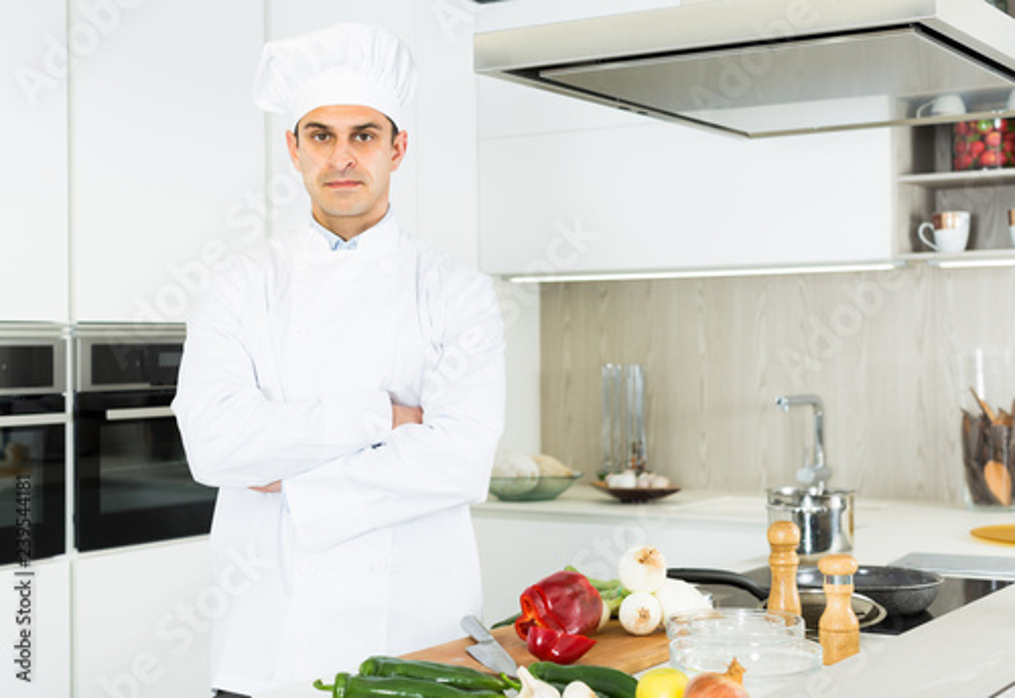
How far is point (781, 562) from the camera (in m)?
1.690
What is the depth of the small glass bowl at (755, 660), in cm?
138.8
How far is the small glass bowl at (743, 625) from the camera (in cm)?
143.5
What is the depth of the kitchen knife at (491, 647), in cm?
156.5
